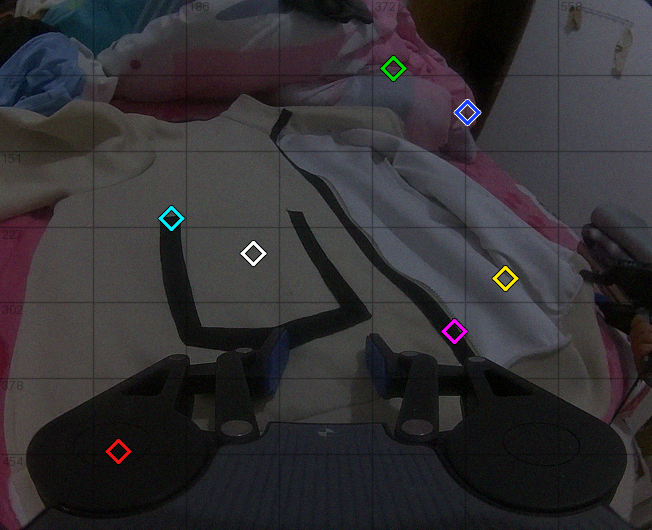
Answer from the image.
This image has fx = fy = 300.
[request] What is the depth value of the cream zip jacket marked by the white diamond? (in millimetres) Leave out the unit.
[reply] 203
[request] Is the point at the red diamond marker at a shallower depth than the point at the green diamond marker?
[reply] Yes
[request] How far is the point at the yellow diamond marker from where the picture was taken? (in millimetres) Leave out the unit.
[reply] 221
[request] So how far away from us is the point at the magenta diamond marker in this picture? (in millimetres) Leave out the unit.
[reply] 188
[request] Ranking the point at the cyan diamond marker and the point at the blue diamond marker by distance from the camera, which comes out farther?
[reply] point at the blue diamond marker
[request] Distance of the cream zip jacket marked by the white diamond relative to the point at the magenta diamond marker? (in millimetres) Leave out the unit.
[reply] 146
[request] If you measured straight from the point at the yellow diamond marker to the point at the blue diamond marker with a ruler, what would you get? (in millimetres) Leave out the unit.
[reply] 974
